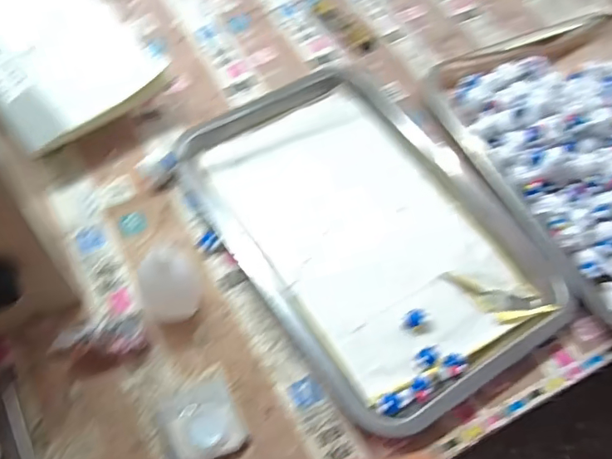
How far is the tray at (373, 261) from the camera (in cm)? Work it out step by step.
Endpoints: (267, 92), (479, 388)
Real size ~ 31.2 cm
Apparent size = sqrt((479 - 267)**2 + (388 - 92)**2) = 364 px
Focal length ~ 490 px
Distance = focal length * real size / apparent size = 490 * 31.2 / 364 = 42.0 cm
